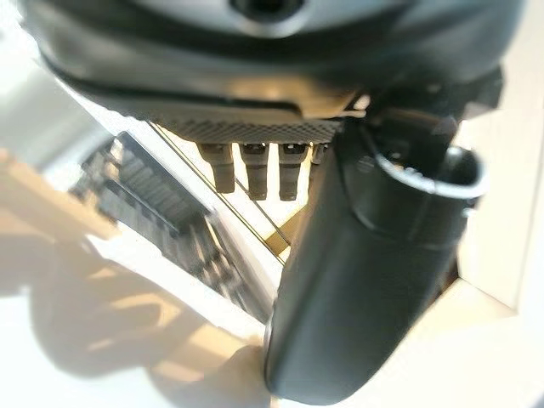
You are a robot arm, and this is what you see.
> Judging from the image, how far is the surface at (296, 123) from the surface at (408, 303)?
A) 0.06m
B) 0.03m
A)
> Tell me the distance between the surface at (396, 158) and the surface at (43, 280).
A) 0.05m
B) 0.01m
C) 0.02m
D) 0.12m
D)
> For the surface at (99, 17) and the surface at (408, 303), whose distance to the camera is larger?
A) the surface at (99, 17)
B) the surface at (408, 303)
B)
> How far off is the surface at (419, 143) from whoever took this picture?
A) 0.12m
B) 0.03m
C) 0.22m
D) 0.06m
D)
